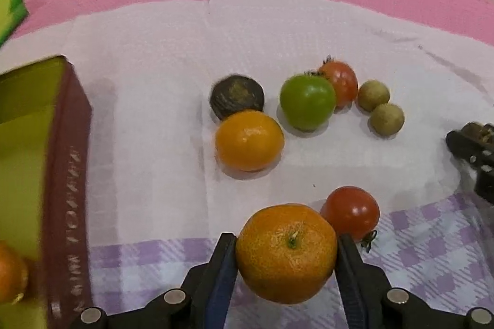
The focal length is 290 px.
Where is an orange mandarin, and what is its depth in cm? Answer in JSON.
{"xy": [286, 253], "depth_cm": 9.7}
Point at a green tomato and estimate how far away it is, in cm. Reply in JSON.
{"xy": [308, 101], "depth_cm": 17.5}
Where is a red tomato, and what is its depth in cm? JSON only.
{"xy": [351, 212], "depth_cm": 14.7}
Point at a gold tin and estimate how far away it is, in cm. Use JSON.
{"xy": [67, 148], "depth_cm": 12.9}
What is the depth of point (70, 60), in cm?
19.6
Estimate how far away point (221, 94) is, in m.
0.174
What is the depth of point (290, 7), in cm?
26.4
